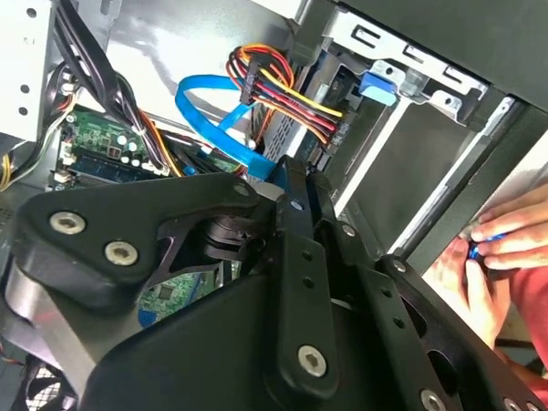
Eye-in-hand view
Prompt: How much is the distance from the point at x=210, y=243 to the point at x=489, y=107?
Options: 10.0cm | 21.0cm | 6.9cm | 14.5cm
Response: 14.5cm

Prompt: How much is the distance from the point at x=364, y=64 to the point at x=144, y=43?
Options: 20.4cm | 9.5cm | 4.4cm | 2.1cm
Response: 20.4cm

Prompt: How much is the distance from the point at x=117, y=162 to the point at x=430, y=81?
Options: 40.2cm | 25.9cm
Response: 25.9cm

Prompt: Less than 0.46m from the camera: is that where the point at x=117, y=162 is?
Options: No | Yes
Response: Yes

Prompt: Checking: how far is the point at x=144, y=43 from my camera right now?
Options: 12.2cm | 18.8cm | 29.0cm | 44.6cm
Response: 29.0cm

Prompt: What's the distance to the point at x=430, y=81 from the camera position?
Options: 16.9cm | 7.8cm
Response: 16.9cm

